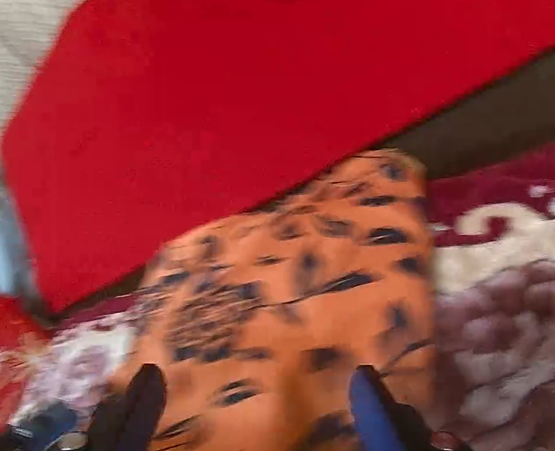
<question>Depth of point x=33, y=36 from the viewer?
A: 700 millimetres
B: 451 millimetres</question>
<answer>A</answer>
<question>Quick check: how far is point x=490, y=220 from point x=196, y=87?
A: 589 millimetres
B: 369 millimetres</question>
<answer>B</answer>
<question>Which one is less deep in the scene, point x=67, y=231 or point x=196, y=87?
A: point x=67, y=231
B: point x=196, y=87</question>
<answer>B</answer>
<question>Please tell me the depth of point x=490, y=220 as seen from the camera.
A: 115 millimetres
B: 261 millimetres
C: 173 millimetres
D: 393 millimetres</question>
<answer>B</answer>
